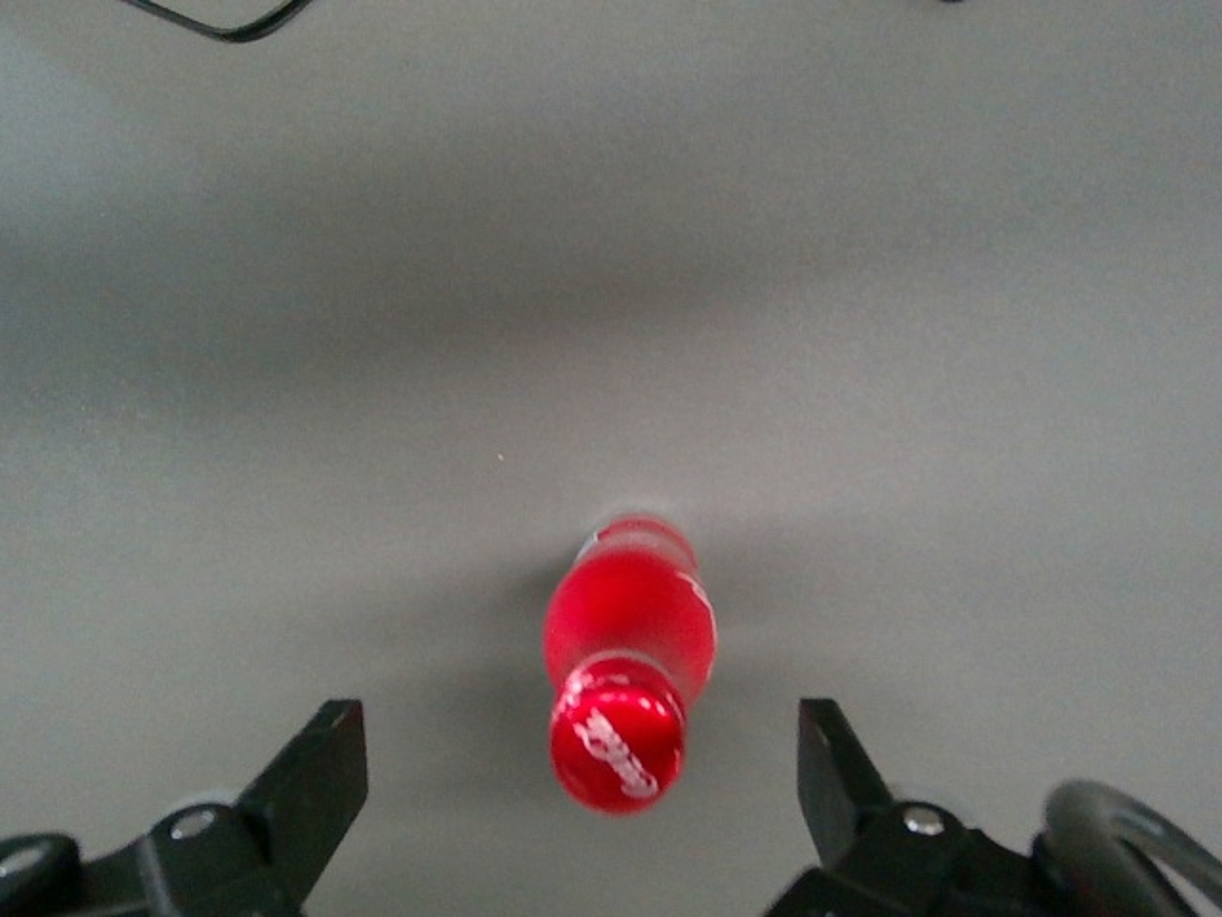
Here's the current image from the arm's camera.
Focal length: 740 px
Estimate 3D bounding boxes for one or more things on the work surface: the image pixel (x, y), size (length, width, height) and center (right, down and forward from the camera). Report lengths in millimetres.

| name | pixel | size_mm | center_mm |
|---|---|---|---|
| red bottle | [631, 639] | [43, 41, 182] | [5, 40, 227] |

